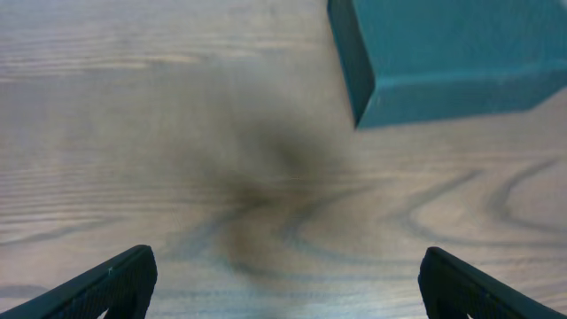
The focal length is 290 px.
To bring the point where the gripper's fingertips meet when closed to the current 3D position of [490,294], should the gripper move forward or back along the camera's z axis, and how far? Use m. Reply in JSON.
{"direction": "back", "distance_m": 0.032}

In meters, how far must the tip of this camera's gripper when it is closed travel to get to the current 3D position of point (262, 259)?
0.175

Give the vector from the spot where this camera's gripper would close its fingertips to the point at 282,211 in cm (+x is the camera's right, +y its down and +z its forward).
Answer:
(-0.2, 1.5, 18.1)

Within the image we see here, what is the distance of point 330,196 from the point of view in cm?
28.1

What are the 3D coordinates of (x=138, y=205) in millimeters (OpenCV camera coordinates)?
(-142, 44, 278)

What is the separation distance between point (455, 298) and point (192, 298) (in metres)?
0.228

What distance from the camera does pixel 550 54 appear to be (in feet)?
0.802

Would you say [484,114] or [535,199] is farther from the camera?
[484,114]

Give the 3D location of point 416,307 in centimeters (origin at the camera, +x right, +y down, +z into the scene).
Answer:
(11.3, 12.6, 24.5)

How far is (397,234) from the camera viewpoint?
0.268m

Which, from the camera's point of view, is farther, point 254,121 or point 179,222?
point 254,121

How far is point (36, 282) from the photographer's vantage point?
25.1 centimetres

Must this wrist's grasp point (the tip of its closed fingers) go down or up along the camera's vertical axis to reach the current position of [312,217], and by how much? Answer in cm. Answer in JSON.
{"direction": "down", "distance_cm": 2.1}

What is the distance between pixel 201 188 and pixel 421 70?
0.226 meters

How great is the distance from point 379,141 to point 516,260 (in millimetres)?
164

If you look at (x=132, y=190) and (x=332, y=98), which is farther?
(x=332, y=98)

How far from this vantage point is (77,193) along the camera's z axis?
28.2 cm

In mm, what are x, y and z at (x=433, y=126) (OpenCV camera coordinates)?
(160, -36, 310)

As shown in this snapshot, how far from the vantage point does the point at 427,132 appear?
12.10 inches

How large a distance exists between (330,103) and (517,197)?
0.209 metres

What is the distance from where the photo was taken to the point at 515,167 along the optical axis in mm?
292

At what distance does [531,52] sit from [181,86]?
34.2 cm

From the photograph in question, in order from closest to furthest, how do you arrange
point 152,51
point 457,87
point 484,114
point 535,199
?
point 457,87
point 535,199
point 484,114
point 152,51

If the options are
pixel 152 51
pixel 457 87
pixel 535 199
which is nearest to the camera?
pixel 457 87

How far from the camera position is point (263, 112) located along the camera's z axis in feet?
1.039

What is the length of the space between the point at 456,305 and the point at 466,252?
0.226 metres

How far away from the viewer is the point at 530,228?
269 millimetres
